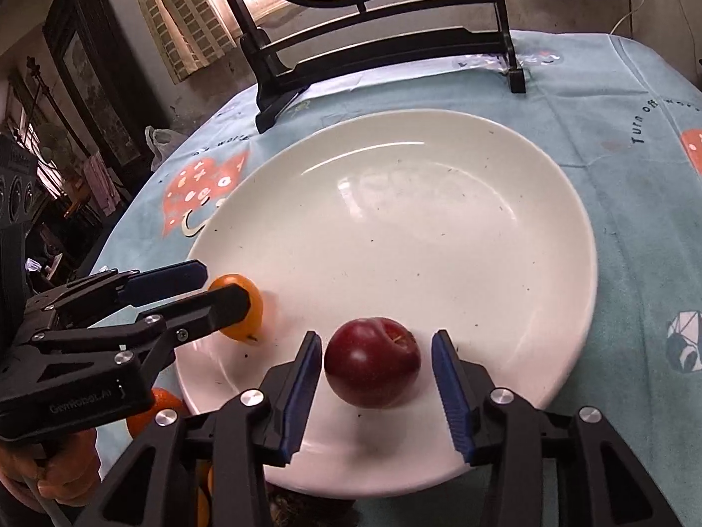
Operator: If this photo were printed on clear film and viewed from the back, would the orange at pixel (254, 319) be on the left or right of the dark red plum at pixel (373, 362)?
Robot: right
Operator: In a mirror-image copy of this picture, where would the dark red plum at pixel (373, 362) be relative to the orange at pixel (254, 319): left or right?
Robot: left
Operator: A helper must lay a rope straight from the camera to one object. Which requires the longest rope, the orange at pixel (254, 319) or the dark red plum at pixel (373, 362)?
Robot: the orange
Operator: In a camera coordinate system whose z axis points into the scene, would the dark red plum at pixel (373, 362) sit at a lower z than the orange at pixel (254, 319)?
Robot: yes
